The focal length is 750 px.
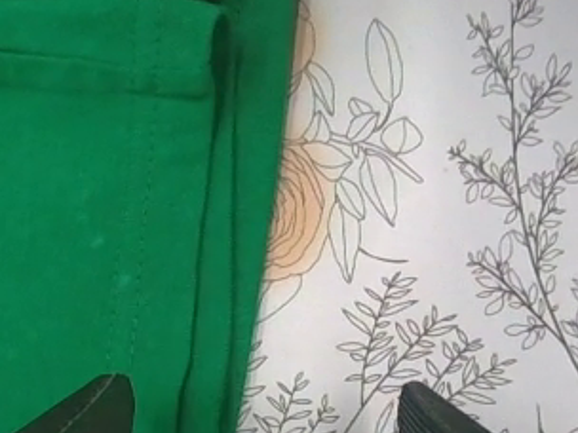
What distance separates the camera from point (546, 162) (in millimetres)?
184

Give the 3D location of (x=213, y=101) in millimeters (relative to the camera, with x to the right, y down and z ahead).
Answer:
(-17, -26, 176)

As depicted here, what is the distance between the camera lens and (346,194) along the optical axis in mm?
183

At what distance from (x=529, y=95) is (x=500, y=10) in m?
0.022

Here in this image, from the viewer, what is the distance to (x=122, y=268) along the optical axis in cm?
17.7

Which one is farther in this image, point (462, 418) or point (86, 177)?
point (86, 177)

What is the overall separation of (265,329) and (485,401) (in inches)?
2.20

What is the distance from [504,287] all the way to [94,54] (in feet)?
0.361

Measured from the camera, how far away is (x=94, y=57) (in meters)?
0.171

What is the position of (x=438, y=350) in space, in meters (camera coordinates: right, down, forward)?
(0.036, 0.032, 0.178)

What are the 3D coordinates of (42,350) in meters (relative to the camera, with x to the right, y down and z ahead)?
(-0.059, 0.032, 0.175)

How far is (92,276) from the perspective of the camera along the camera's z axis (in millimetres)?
177

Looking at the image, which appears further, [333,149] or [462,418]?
[333,149]

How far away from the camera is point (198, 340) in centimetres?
17.5

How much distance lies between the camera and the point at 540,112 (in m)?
0.186

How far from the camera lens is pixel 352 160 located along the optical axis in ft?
0.605

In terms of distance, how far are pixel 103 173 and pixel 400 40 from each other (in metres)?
0.079

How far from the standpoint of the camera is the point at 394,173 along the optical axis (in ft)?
0.604

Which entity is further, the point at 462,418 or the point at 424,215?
the point at 424,215

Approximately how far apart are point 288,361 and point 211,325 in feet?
0.067

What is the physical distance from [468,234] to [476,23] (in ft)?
0.169
